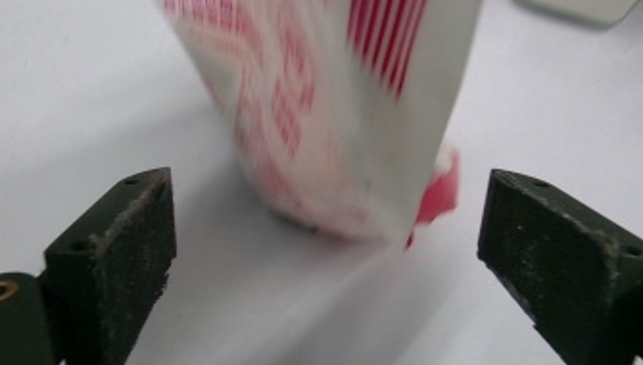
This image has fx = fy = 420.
[request] Tell me by how much the spot at pixel (100, 79) is farther from the camera than the spot at pixel (200, 223).
[reply] 32 millimeters
[request] the depth at the spot at pixel (68, 191)?
[reply] 166 millimeters
[request] Checking: how far is the spot at pixel (29, 164) from my camera right now?
[reply] 170 millimeters
